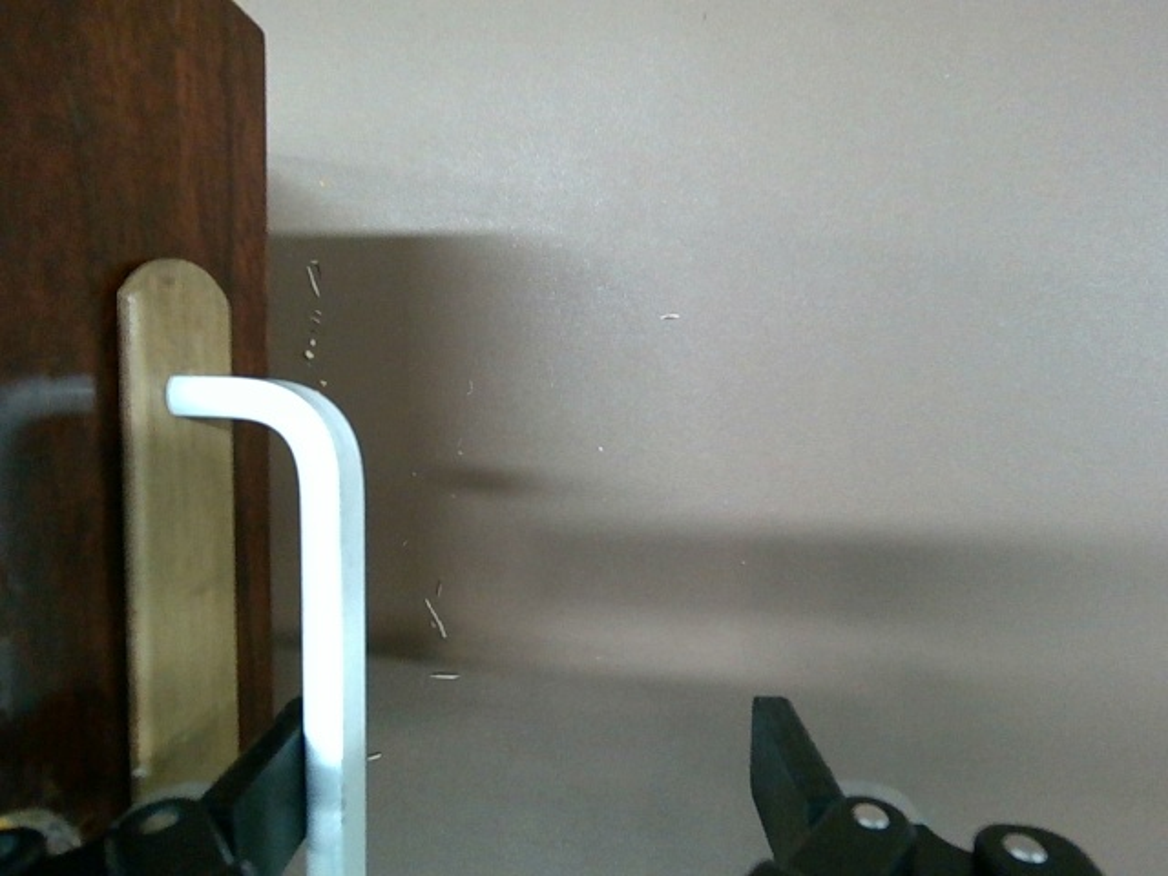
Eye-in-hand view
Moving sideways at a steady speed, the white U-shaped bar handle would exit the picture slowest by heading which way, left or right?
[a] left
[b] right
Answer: b
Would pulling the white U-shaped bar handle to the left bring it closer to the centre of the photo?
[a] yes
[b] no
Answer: b
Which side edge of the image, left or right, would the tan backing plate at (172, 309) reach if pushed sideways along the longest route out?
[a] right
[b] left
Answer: a
